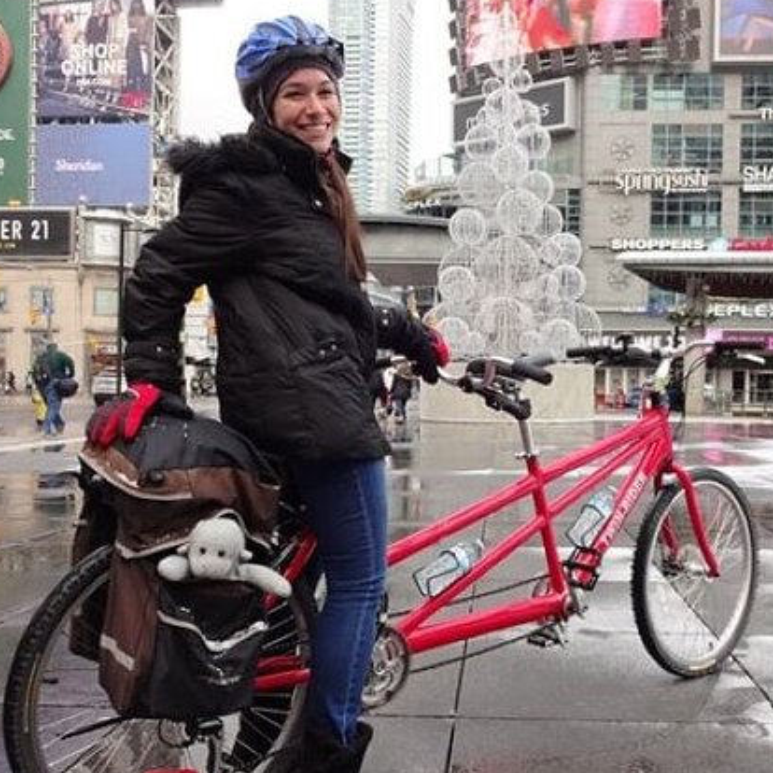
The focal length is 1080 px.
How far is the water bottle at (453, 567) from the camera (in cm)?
352.9
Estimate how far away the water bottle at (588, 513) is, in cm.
392.0
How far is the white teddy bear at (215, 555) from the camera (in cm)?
256.8
